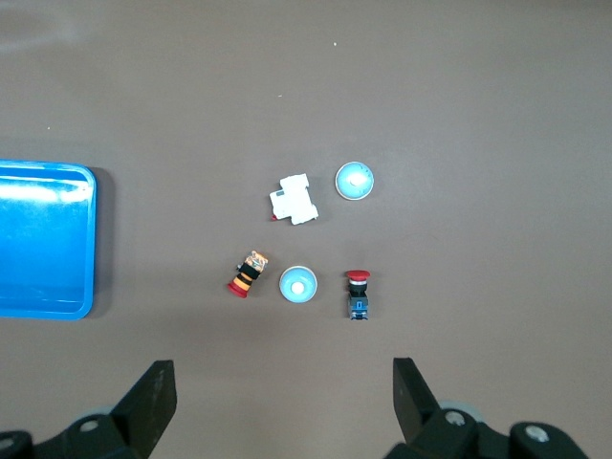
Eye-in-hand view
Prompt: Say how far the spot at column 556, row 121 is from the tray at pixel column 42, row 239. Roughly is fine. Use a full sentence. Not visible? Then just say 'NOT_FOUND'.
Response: A straight line from the spot at column 556, row 121 to the tray at pixel column 42, row 239 would be 91 cm long.

